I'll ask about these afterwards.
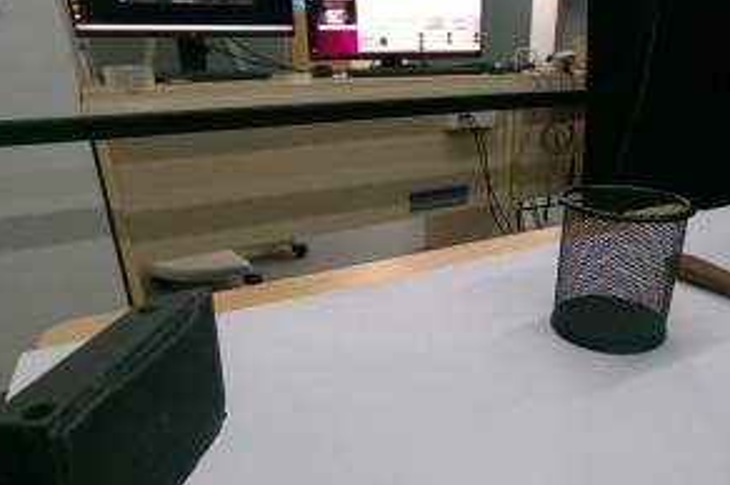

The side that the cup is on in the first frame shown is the right.
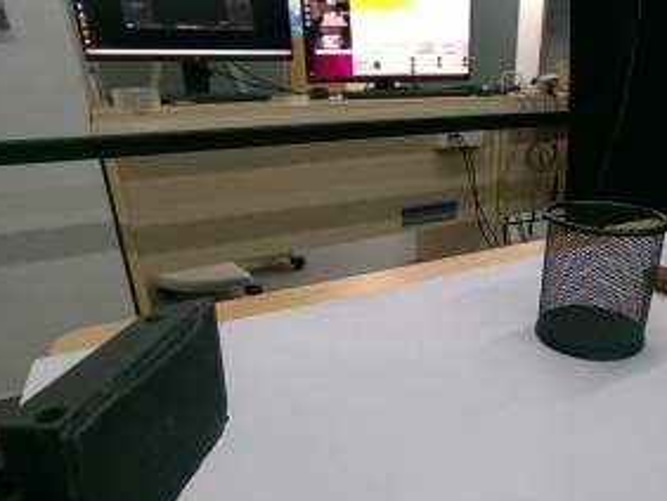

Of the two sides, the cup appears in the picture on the right.
